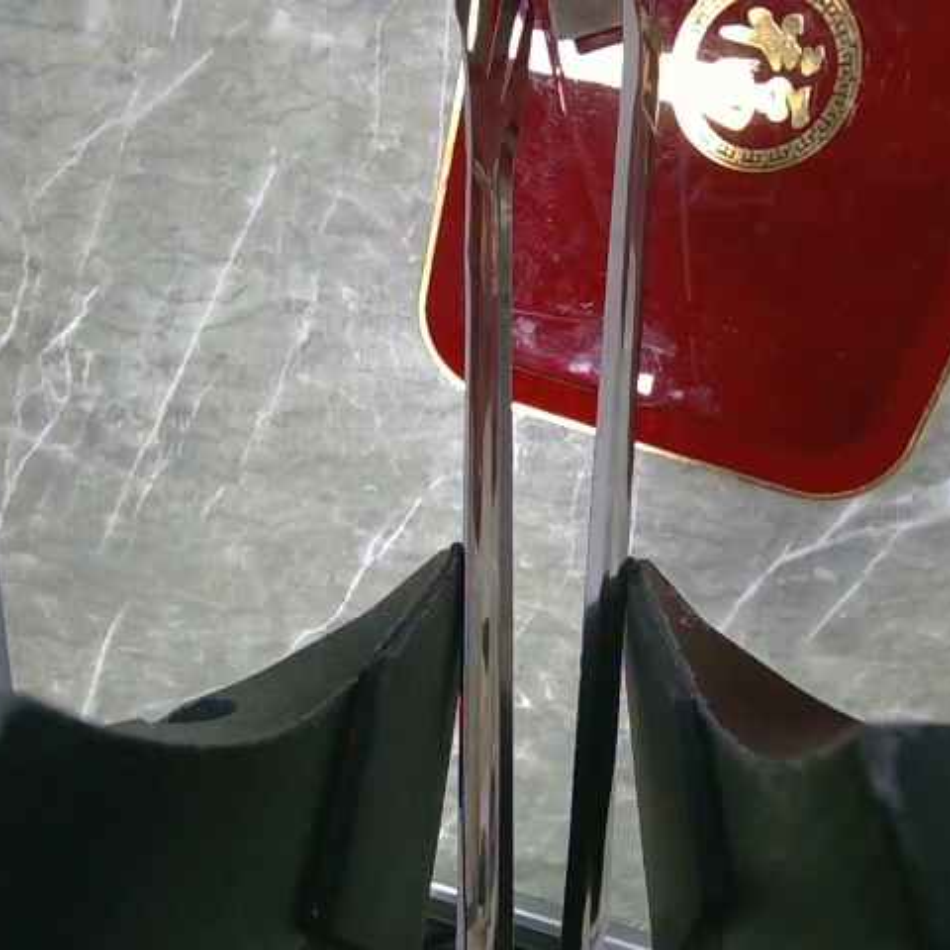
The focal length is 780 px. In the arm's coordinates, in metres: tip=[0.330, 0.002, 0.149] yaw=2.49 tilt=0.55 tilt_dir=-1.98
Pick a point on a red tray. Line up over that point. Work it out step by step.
Red tray: pixel (854, 149)
Going straight down, the gripper lands at: (621, 399)
Gap right in the image ≈ 0.069 m
Gap up in the image ≈ 0.083 m
Image right, in the arm's axes = (cos(yaw), sin(yaw)) = (cos(2.49), sin(2.49)) = (-0.795, 0.606)
Image up, in the arm's axes = (-sin(yaw), cos(yaw)) = (-0.606, -0.795)
Move = gap right × image right + gap up × image up = 0.069 × (-0.795, 0.606) + 0.083 × (-0.606, -0.795) = (-0.105, -0.024) m
New position = tip + move = (0.330, 0.002) + (-0.105, -0.024) = (0.225, -0.022) m
Length of the move = √((-0.105)² + (-0.024)²) = 0.108 m
Lined up already (within 0.02 m)? 0.108 ≥ 0.02, so no
